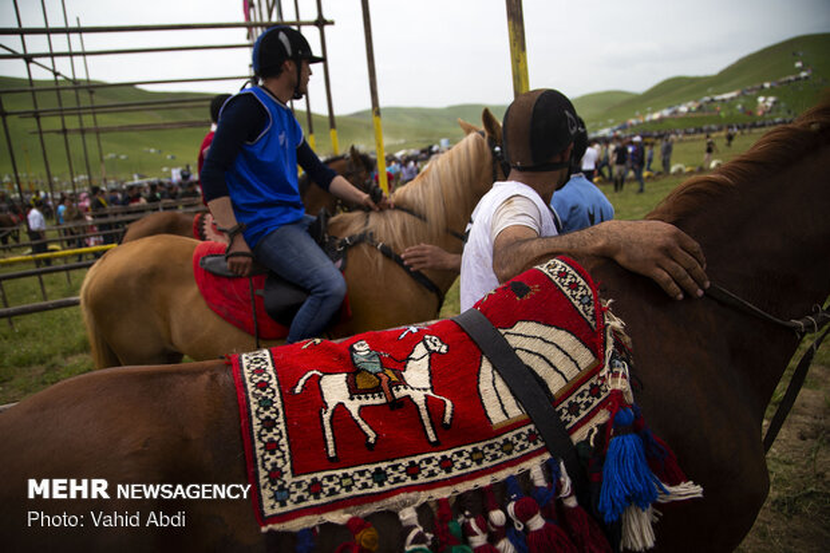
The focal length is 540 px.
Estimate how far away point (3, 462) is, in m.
0.959
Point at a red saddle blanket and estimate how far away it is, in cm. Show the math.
Position in the image: (446, 411)
Endpoints: (245, 435), (631, 395)
Size in the image = √((631 − 245)² + (435 − 395)²) = 388 px
Physical size ≈ 75.5 cm
Depth = focal length × physical size / size in the image = 540 × 75.5 / 388 = 105.1 cm
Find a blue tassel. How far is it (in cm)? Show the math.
Position in the image: (625, 471)
Endpoints: (619, 518), (627, 407)
Size in the image = √((627 − 619)² + (518 − 407)²) = 111 px
Physical size ≈ 21.2 cm
Depth = focal length × physical size / size in the image = 540 × 21.2 / 111 = 103.1 cm
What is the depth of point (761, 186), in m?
1.379
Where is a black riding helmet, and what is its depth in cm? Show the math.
Position in the image: (538, 130)
Endpoints: (521, 169), (556, 91)
Size in the image = √((556 − 521)² + (169 − 91)²) = 85 px
Physical size ≈ 23.2 cm
Depth = focal length × physical size / size in the image = 540 × 23.2 / 85 = 147.4 cm
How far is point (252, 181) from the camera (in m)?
2.194
